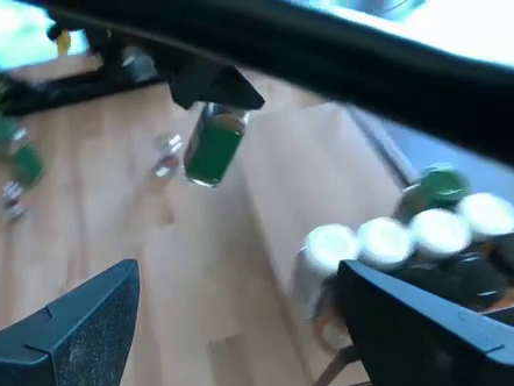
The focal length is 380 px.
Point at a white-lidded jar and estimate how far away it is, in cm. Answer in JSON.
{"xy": [491, 215], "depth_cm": 33.2}
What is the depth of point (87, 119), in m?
0.71
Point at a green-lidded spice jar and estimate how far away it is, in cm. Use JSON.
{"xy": [438, 190], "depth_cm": 35.4}
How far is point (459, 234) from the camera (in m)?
0.32
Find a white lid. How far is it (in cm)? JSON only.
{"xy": [385, 238], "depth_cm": 32.8}
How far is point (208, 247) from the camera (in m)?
0.52
